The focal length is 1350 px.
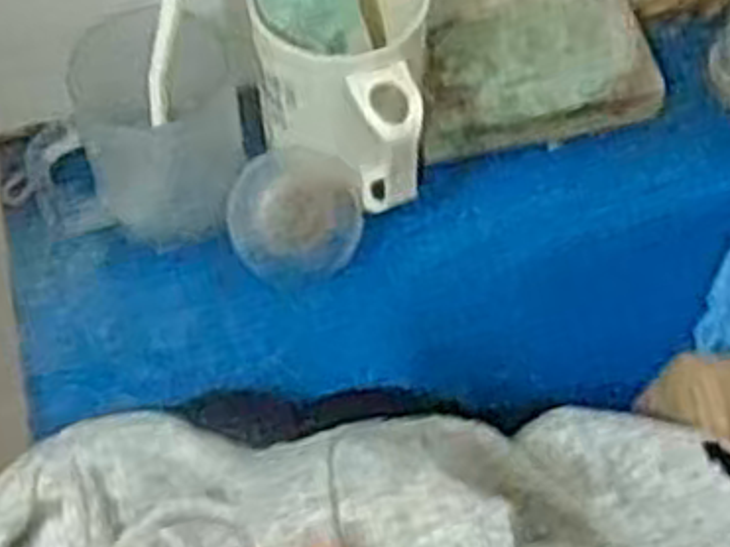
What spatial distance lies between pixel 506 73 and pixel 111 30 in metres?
0.20

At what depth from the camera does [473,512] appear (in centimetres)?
45.7

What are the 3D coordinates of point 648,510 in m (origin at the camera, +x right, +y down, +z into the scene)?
(0.118, 0.099, 0.569)

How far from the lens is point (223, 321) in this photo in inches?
24.63

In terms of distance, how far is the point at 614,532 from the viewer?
0.56 meters

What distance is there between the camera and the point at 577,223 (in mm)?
688

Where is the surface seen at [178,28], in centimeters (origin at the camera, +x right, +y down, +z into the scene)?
(-8.4, -10.9, 60.5)

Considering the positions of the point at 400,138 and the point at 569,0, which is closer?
the point at 400,138

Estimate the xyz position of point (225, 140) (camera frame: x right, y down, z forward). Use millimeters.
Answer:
(-66, -62, 637)

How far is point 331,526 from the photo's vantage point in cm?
44.8

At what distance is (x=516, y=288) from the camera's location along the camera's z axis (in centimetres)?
66.9

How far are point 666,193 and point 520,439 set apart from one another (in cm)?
18.9

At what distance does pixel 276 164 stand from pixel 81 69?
0.351 feet

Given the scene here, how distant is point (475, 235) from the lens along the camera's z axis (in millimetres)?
666

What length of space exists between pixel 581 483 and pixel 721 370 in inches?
3.90

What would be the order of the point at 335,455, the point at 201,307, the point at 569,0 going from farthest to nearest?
1. the point at 569,0
2. the point at 201,307
3. the point at 335,455

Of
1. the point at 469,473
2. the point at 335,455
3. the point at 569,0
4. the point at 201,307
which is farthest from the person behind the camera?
the point at 569,0

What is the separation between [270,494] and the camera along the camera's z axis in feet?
1.51

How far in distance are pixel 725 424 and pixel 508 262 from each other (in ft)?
0.43

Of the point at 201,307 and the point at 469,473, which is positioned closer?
the point at 469,473

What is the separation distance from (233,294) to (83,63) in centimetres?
12.6

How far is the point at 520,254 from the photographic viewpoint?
674mm

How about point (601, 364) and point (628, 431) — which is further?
point (601, 364)
